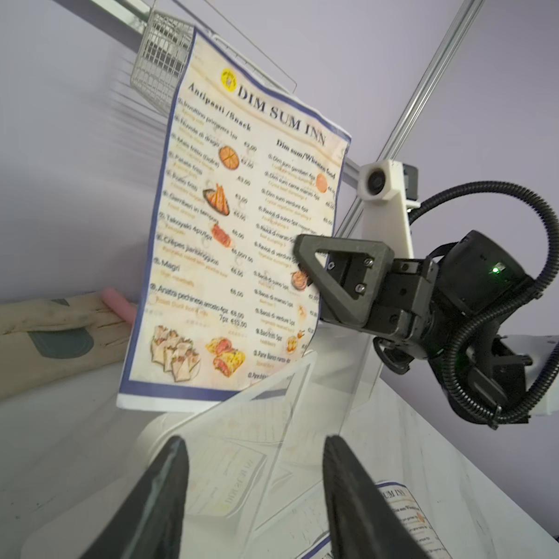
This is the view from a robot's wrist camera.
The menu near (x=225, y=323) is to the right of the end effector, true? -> no
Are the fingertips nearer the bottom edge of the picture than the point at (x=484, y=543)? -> No.
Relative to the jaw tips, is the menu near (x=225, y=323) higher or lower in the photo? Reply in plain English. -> In the photo, the menu near (x=225, y=323) appears higher than the jaw tips.
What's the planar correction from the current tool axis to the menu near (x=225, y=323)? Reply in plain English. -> The in-plane displacement from the gripper axis to the menu near (x=225, y=323) amounts to 0.021m to the left and 0.021m down.
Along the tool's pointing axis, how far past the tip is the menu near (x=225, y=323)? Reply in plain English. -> The remaining forward travel before the fingers are even with the menu near (x=225, y=323) is 0.094m.
